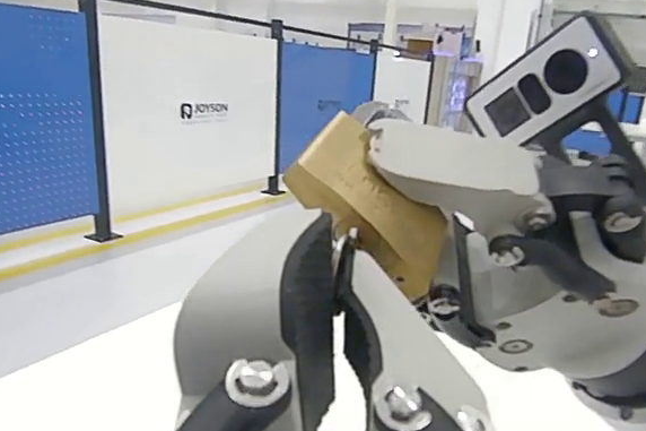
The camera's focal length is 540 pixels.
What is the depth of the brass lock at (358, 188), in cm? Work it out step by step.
Real span: about 4.4 cm
Endpoints: (309, 145), (439, 259)
Span in pixels = sqrt((439 - 309)^2 + (259 - 145)^2) = 173 px
Depth = focal length * real span / span in pixels = 540 * 4.4 / 173 = 13.7 cm
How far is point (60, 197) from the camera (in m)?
2.433
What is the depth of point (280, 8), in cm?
658.5
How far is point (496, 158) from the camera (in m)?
0.146
